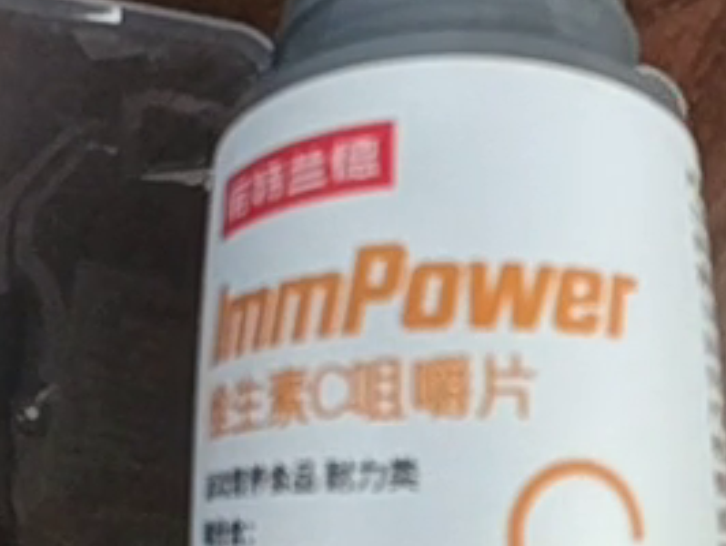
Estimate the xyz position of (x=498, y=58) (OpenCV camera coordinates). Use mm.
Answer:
(11, -18, 75)

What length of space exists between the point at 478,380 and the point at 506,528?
0.011 metres

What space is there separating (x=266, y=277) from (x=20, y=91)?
106mm

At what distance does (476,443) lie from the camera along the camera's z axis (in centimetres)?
6.5

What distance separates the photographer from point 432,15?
8.3cm

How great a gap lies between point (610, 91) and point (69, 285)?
110mm

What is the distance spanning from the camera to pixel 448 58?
7.5cm

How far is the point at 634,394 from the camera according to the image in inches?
2.69

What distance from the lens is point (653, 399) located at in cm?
6.9

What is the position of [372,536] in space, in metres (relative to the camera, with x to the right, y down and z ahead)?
(0.001, 0.019, 0.064)

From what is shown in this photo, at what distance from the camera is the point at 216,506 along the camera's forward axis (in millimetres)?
74

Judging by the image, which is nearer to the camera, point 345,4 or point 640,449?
point 640,449

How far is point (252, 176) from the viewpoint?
0.268ft

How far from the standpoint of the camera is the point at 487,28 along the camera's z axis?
77 mm

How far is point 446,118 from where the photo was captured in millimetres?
73

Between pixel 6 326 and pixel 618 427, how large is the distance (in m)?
0.121

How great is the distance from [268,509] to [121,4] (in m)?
0.122

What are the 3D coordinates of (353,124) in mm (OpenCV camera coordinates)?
(-1, -12, 75)
